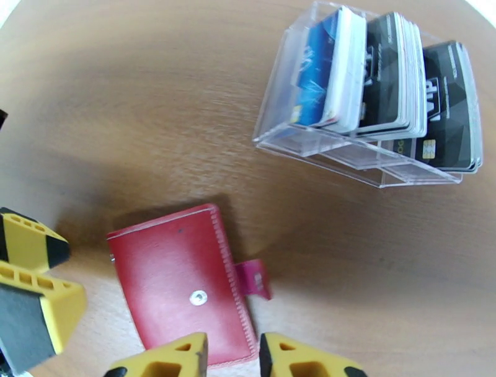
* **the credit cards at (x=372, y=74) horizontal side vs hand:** right
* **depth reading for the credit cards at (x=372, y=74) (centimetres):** 11.7
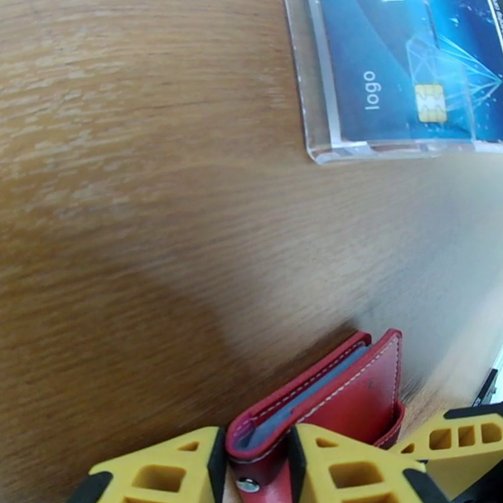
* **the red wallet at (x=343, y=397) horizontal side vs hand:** right
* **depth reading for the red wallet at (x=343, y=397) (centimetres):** 10.1
